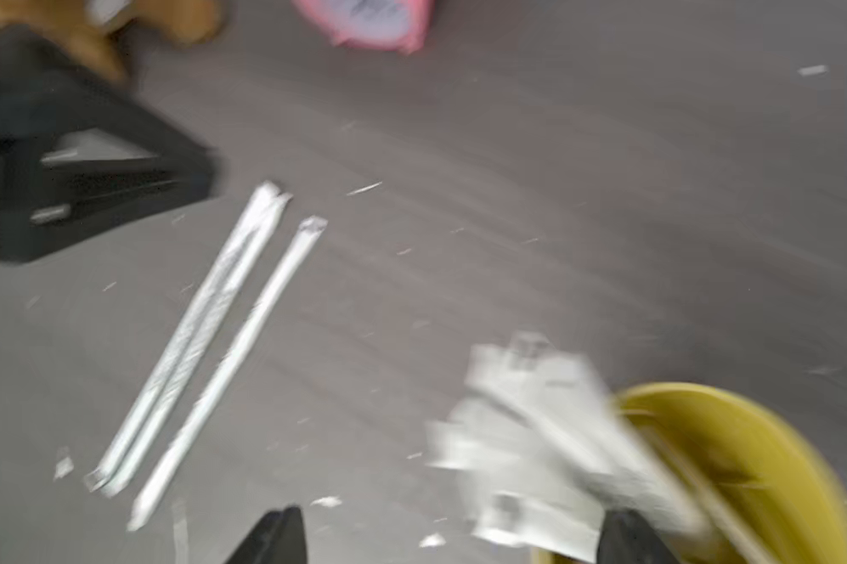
How much approach distance remains between the fingertips and the yellow cup? Give it in cm. No need to be exact.
11 cm
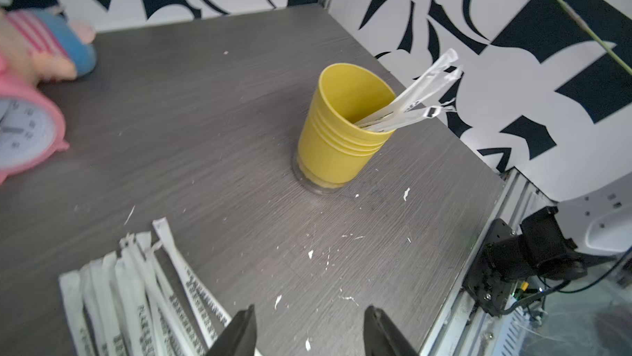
How much approach distance remains between the fingertips and the yellow cup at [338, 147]? Give it in cm. No need to be exact.
22 cm
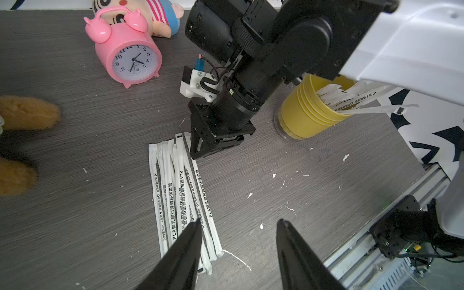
How much approach distance remains between the fingertips and the yellow cup at [303, 117]? Give it in cm. No need to be exact.
25 cm
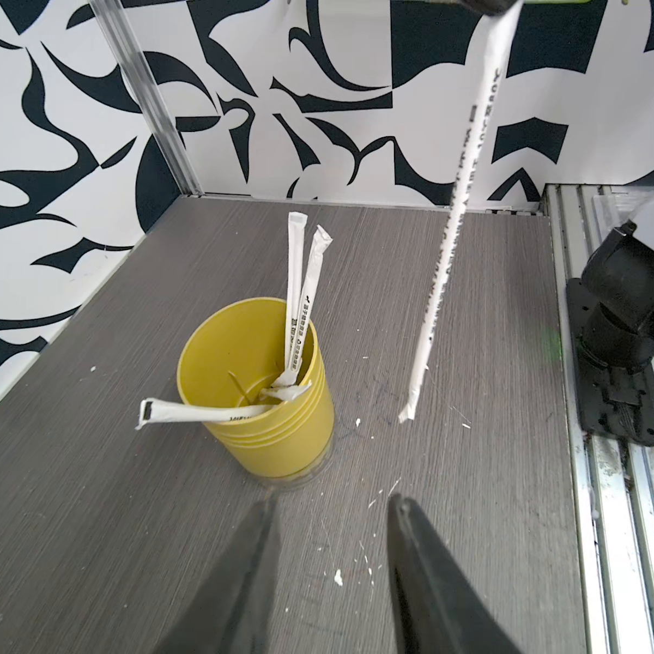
How much approach distance remains between the fingertips and the yellow cup? Give it in cm. No need to be exact.
24 cm
